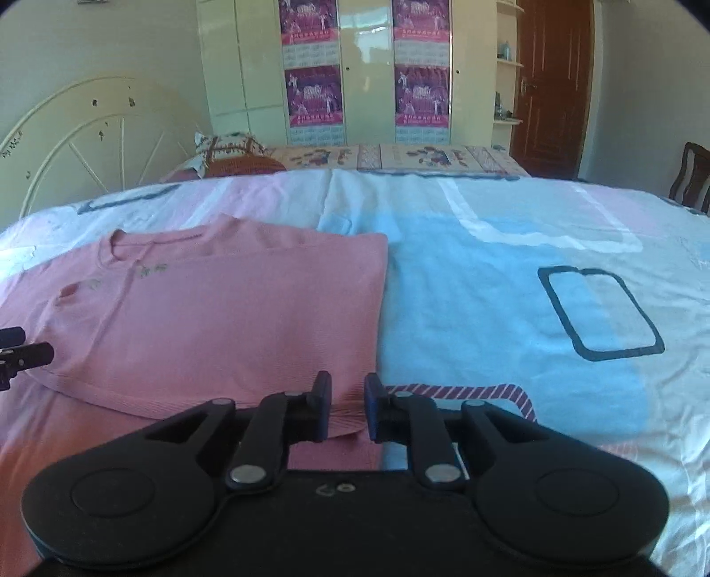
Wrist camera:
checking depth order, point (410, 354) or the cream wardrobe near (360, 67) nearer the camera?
point (410, 354)
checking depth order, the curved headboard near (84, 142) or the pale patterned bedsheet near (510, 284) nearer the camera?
pale patterned bedsheet
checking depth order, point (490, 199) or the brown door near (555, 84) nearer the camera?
point (490, 199)
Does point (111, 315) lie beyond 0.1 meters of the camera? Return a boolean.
True
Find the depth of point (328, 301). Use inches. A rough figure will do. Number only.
9
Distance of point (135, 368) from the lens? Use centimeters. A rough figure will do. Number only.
19
